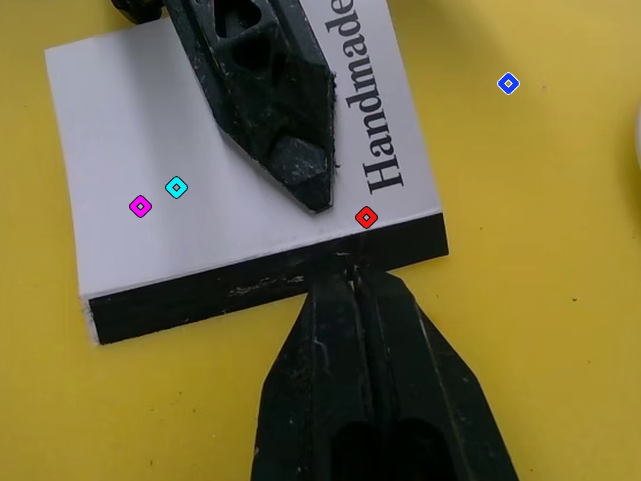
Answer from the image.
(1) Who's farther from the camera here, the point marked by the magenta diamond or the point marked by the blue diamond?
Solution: the point marked by the blue diamond
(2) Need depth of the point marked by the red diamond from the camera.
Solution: approximately 4.1 in
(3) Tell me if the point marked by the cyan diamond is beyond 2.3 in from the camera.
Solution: yes
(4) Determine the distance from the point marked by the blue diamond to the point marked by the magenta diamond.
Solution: approximately 4.8 in
